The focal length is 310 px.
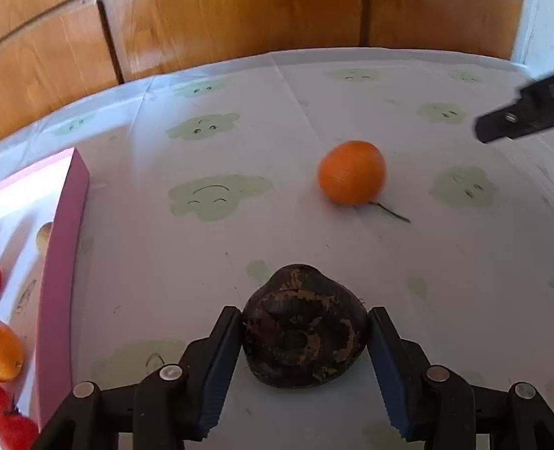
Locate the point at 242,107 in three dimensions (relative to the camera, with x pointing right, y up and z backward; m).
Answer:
(-0.035, 0.115, -0.285)

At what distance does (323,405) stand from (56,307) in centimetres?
13.8

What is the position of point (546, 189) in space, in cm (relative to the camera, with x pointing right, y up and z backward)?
(23.4, 3.4, -19.1)

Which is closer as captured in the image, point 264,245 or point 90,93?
point 264,245

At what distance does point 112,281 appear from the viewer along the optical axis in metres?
0.159

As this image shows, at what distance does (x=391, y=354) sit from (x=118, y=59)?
1.633 ft

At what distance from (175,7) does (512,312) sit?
19.58 inches

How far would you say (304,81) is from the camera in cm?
32.3

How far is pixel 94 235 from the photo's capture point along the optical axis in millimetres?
184

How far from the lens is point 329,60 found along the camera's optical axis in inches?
14.60

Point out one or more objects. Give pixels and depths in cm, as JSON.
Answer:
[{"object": "orange", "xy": [351, 172], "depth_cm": 16.5}, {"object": "pink tray", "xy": [61, 264], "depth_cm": 14.4}]

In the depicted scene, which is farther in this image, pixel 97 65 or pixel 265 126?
pixel 97 65

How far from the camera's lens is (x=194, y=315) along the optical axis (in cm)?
14.3

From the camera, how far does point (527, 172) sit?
0.206 metres

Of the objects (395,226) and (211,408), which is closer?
(211,408)

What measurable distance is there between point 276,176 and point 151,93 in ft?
0.785

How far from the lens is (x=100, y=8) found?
303 mm

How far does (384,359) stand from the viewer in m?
0.082
